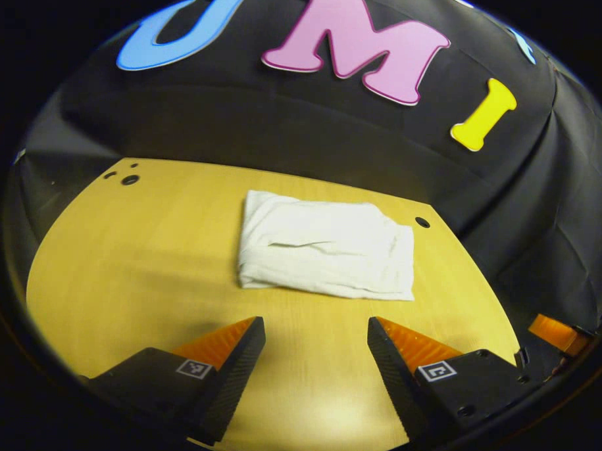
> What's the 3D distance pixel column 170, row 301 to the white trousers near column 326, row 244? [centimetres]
About 26.1 cm.
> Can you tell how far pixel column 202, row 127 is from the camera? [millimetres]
About 404 mm.
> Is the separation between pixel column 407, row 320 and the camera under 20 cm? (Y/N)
N.
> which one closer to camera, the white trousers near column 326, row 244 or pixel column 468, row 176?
The white trousers near column 326, row 244.
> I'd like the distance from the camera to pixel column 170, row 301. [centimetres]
About 22.9 cm.
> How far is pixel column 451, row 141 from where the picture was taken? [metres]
About 0.410 m.
